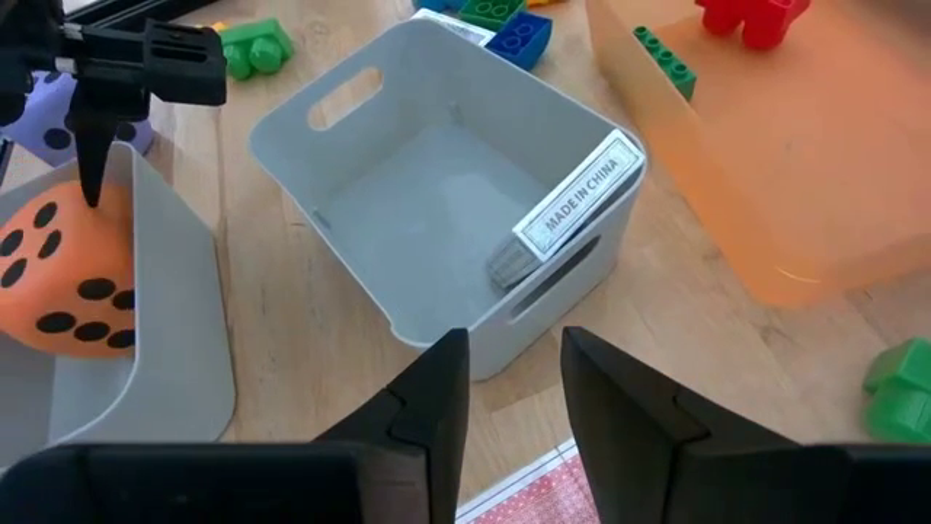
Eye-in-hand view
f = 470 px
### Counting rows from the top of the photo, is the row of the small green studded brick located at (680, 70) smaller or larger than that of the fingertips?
Smaller

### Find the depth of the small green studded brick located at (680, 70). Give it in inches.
12.0 in

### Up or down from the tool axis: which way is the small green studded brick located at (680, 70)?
Up

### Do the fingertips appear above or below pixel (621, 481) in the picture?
Above

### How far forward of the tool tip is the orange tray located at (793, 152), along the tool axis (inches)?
7.5 in

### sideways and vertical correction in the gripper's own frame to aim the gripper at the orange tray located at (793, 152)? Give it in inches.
Right: 7.3 in, up: 0.8 in

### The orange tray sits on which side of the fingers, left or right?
Right

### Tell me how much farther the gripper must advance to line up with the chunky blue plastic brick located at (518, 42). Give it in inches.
11.5 in

